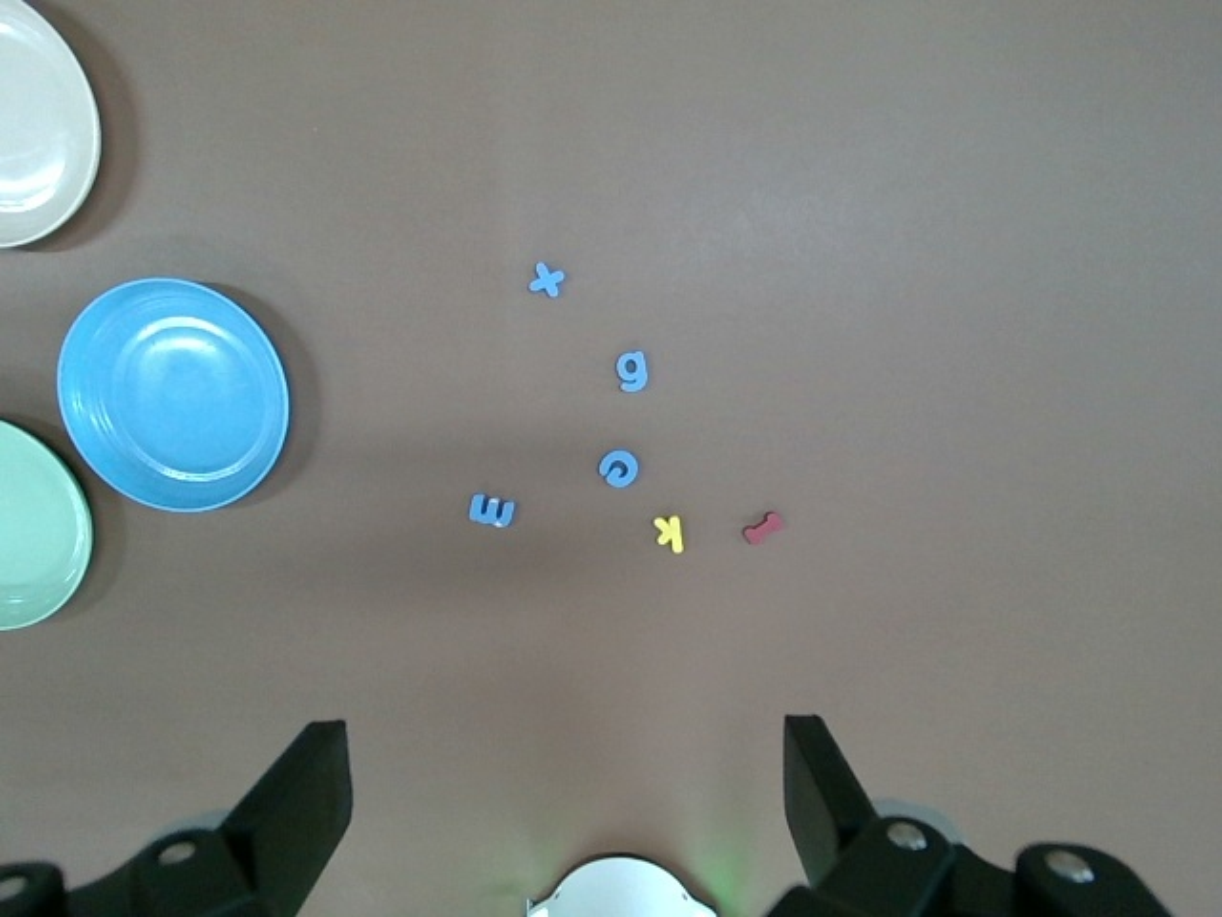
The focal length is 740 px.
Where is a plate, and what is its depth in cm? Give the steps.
Position in the image: (172, 377)
Edges: (172, 279), (172, 511)
Size in the image = 511 − 279 = 232 px
Actual size ≈ 19.7 cm
Distance from the camera = focal length × actual size ÷ size in the image = 740 × 19.7 ÷ 232 = 62.8 cm
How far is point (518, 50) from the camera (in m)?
0.579
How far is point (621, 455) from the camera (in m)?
0.640
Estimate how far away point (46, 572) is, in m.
0.666
